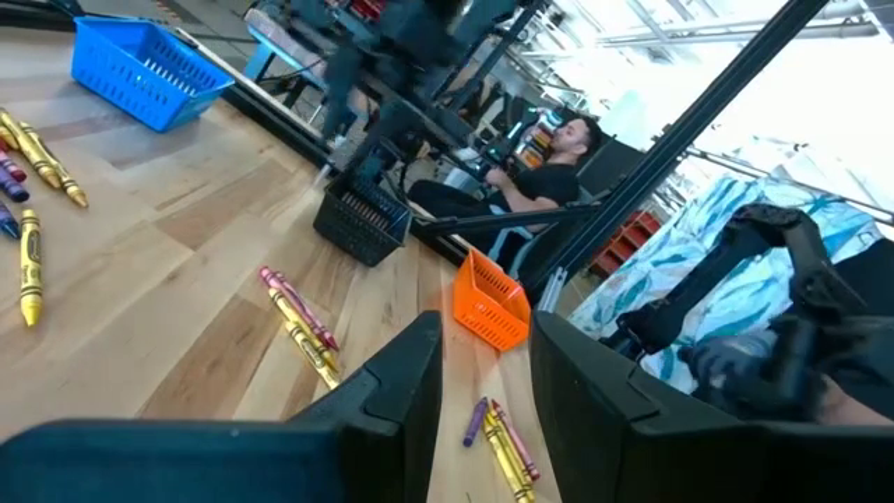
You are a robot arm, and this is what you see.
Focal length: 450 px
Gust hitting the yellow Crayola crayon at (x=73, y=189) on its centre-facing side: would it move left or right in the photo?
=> left
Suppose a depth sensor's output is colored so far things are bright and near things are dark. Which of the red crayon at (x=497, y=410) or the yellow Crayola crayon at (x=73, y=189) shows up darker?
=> the yellow Crayola crayon
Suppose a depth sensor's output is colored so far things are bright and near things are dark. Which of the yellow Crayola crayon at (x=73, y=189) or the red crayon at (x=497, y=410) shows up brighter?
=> the red crayon
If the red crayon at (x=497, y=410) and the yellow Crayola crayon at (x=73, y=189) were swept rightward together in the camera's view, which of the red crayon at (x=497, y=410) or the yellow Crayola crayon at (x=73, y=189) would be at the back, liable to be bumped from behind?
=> the yellow Crayola crayon
